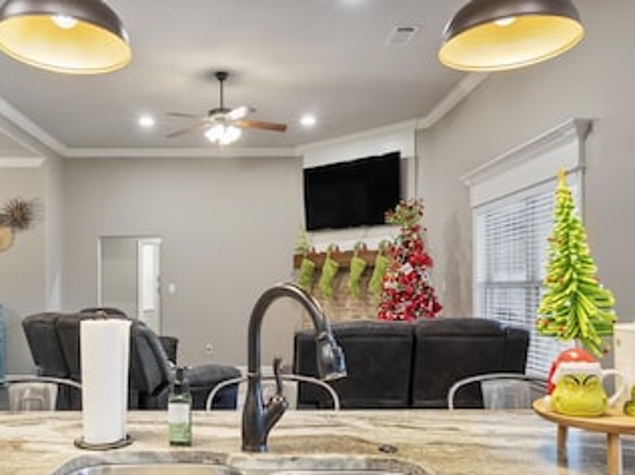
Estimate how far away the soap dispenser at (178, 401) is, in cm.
137.9
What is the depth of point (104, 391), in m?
1.379
